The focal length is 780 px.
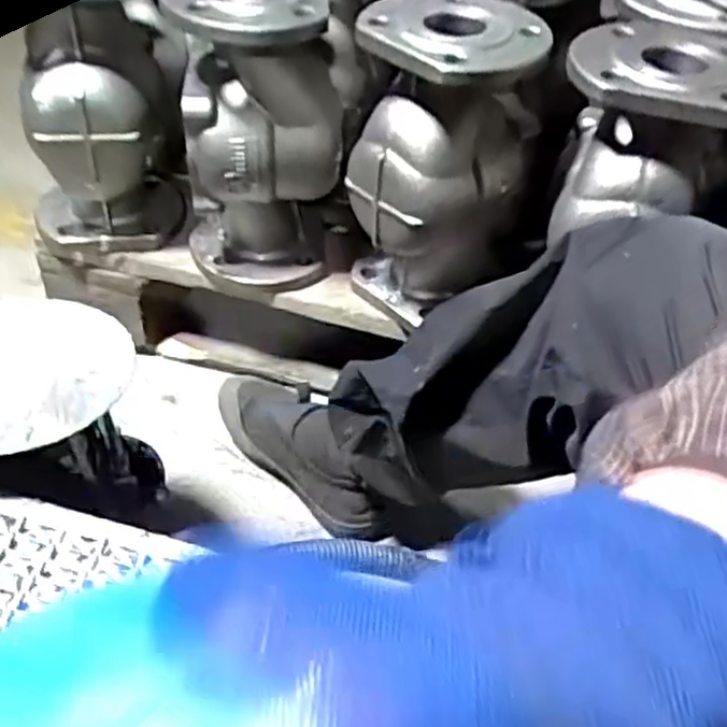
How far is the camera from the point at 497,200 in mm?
746

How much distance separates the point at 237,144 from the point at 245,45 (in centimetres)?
9.8

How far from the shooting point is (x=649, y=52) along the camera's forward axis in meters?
0.641

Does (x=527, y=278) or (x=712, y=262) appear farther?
(x=527, y=278)

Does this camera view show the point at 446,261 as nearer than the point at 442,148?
No

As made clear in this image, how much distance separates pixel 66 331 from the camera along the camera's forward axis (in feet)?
1.977

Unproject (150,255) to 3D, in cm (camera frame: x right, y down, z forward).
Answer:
(-23.2, -11.7, 85.3)

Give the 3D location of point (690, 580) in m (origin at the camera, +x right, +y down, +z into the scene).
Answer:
(0.062, 0.041, 0.146)

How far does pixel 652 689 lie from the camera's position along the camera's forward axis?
0.122 meters

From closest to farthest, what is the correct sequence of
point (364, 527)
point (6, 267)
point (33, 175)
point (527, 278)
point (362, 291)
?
point (527, 278), point (364, 527), point (362, 291), point (6, 267), point (33, 175)

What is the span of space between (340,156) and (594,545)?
68.4 cm

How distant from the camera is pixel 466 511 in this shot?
75.8 cm

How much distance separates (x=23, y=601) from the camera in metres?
0.485

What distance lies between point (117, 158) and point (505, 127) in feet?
1.219

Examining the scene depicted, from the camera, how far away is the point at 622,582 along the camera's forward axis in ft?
0.468

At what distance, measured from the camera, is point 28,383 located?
21.73 inches

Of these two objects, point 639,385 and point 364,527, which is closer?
point 639,385

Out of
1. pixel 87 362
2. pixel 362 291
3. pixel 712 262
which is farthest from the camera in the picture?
pixel 362 291

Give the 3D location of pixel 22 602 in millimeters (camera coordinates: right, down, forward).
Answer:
(-213, 150, 485)

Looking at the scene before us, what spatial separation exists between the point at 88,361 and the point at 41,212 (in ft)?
1.204

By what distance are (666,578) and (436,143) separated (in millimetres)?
592

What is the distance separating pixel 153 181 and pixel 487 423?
0.546 meters

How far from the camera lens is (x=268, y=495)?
32.11 inches
